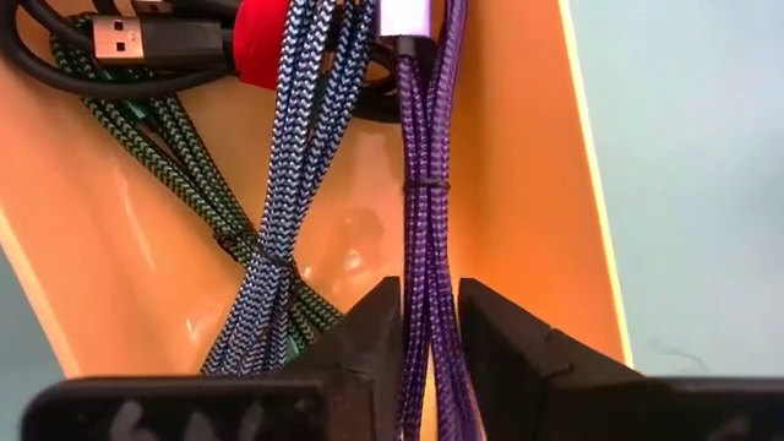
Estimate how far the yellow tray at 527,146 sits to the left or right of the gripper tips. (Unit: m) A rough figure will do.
right by 0.03
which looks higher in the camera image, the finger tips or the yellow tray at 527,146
the yellow tray at 527,146
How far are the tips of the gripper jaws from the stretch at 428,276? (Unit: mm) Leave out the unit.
12
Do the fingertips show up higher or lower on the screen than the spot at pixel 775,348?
higher
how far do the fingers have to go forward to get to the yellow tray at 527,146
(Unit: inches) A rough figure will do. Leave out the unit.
1
